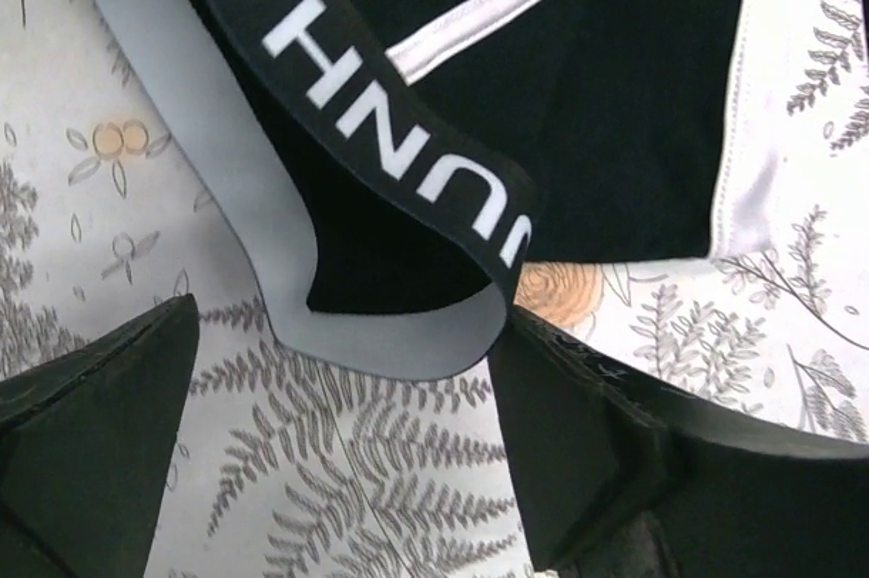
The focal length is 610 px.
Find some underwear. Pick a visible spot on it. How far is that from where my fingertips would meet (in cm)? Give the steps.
Where the fingertips would meet: at (340, 320), depth ≈ 14.9 cm
Underwear: at (458, 76), depth ≈ 15.1 cm
Forward = object depth − fingertip depth = 15.1 − 14.9 = 0.2 cm
Right of the fingertips ≈ 2.9 cm
Down from the fingertips ≈ -6.0 cm
Total distance = √(forward² + right² + down²) = √(0.2² + 2.9² + (-6.0)²) = 6.7 cm
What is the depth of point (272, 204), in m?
0.17
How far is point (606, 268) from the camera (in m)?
0.19
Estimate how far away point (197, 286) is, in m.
0.18
